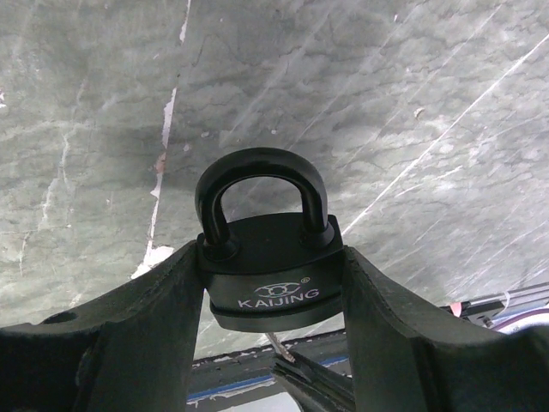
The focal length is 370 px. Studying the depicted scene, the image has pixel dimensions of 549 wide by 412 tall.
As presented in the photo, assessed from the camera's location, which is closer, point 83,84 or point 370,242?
point 83,84

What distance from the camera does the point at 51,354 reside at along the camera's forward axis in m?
0.05

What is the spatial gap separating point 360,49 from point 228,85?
5.3 centimetres

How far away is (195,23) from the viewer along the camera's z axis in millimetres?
116

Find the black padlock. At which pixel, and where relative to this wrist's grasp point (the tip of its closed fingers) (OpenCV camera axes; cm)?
(269,287), offset (-0.2, 1.1, -1.6)

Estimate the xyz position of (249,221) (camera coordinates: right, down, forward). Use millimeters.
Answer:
(-10, 6, 145)

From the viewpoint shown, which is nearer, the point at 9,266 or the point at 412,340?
the point at 412,340

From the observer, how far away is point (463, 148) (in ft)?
0.69

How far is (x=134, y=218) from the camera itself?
16.4cm

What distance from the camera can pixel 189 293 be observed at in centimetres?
11.9

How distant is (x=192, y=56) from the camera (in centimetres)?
12.3

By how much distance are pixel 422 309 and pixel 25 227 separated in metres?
0.15

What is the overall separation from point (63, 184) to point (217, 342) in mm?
177

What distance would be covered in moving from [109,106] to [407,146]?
0.466ft

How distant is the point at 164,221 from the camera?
171 mm

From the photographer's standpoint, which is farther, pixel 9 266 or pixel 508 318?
pixel 508 318

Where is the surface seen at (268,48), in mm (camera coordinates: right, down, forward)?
(-2, -55, 130)

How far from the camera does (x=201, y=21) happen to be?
11.6 centimetres
